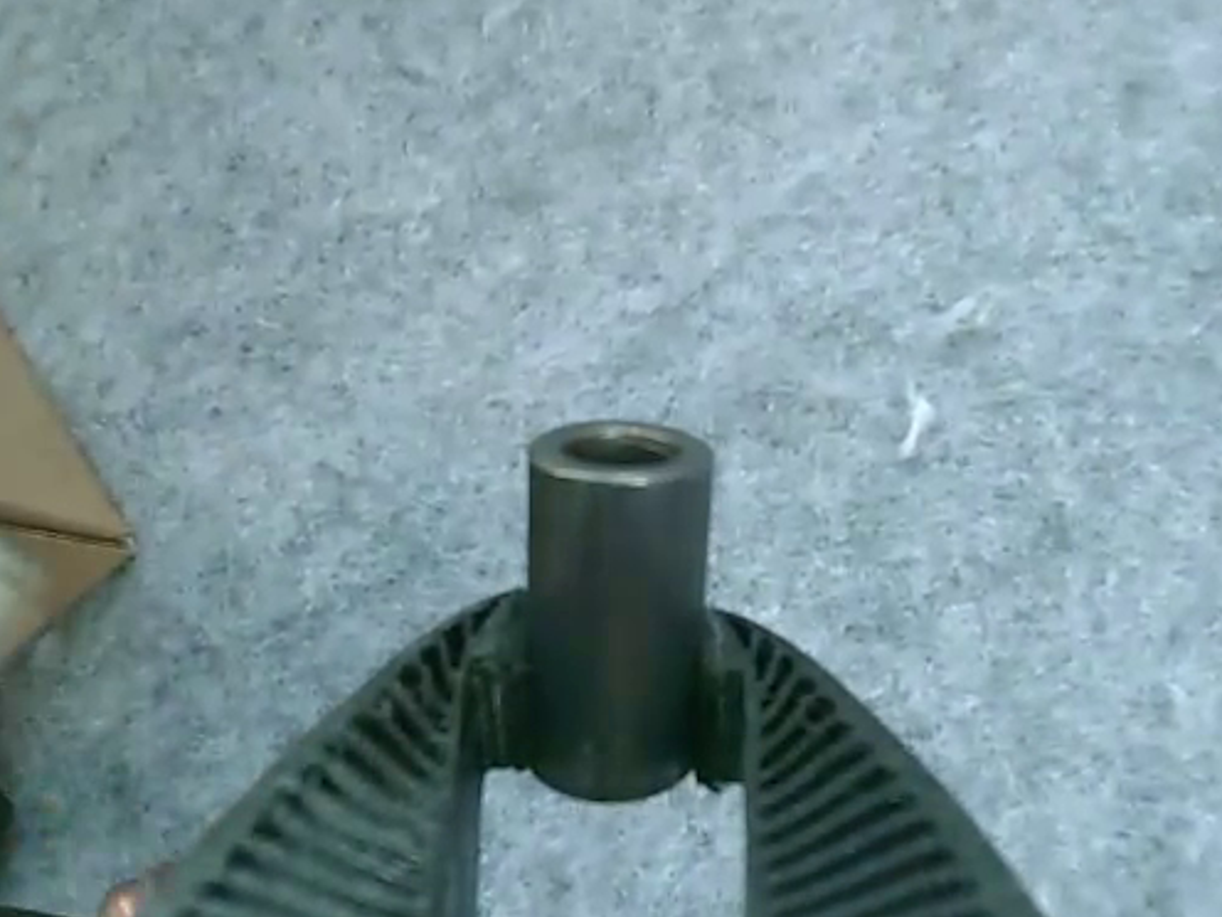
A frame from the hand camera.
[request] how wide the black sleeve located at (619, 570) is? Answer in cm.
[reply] 2 cm
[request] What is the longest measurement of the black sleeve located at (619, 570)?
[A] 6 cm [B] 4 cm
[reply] [B]
